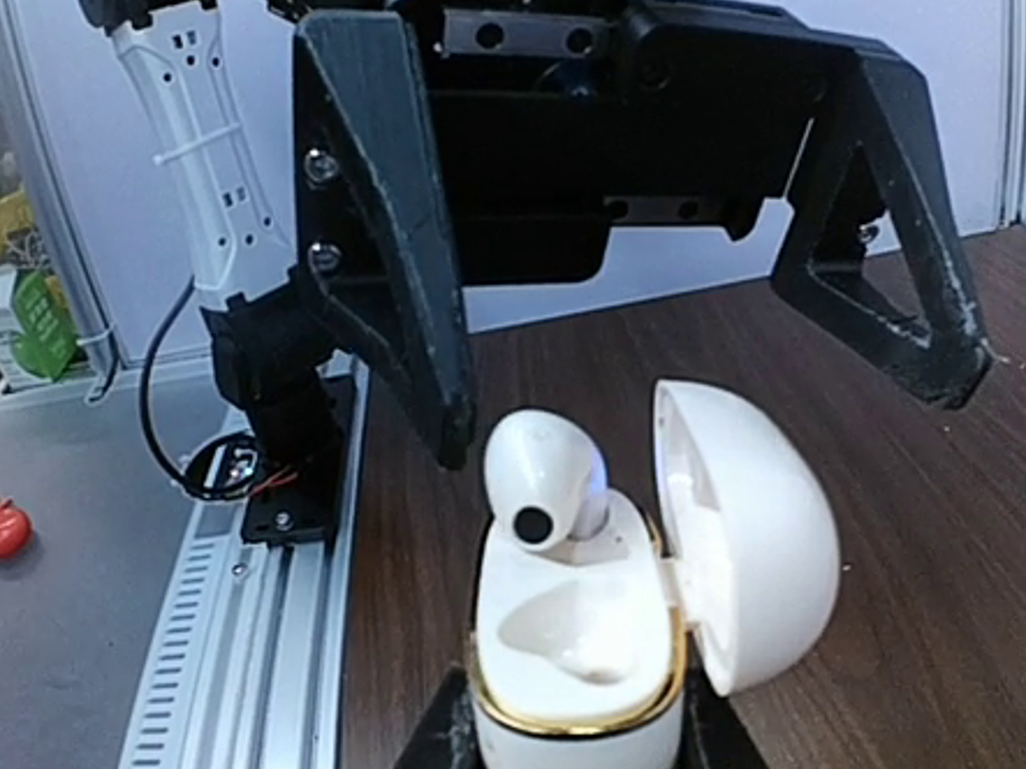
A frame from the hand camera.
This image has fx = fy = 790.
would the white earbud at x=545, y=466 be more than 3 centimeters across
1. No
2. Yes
1.
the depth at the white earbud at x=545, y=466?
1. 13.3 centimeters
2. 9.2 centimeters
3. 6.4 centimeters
2.
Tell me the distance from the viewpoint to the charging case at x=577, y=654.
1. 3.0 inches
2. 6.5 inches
1.
